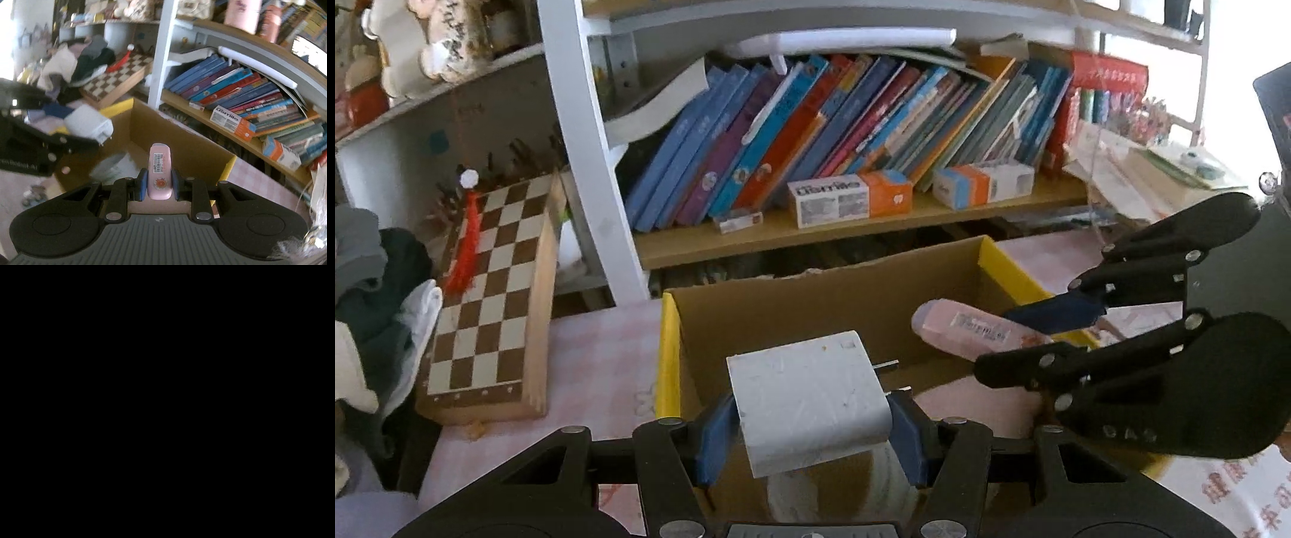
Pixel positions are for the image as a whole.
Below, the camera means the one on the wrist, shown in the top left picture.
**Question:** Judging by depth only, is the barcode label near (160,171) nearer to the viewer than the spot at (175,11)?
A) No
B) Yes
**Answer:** B) Yes

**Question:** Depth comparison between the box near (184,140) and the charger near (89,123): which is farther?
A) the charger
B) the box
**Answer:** B) the box

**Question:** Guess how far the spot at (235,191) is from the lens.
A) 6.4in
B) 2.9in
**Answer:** B) 2.9in

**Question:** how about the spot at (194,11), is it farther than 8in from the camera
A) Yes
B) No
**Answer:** A) Yes

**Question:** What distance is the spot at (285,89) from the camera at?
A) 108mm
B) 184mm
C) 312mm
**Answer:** C) 312mm

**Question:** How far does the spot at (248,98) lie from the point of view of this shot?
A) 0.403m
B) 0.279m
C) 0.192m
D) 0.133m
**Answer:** A) 0.403m

